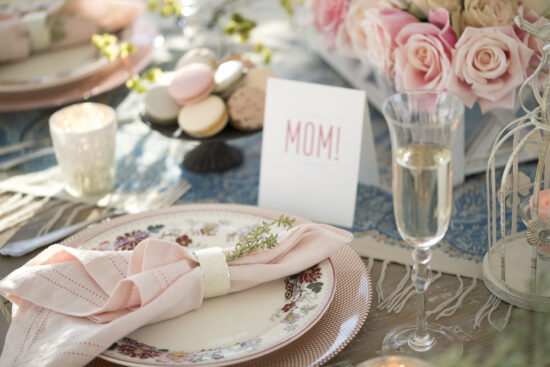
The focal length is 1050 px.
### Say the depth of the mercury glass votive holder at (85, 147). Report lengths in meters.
That's 1.023m.

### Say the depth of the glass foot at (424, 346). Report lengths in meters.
That's 0.816m.

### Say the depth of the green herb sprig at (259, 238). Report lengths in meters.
That's 0.849m.

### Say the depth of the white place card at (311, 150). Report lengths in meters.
That's 0.989m.

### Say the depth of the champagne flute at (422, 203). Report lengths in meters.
That's 0.755m.

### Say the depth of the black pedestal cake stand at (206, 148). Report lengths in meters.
That's 1.126m.

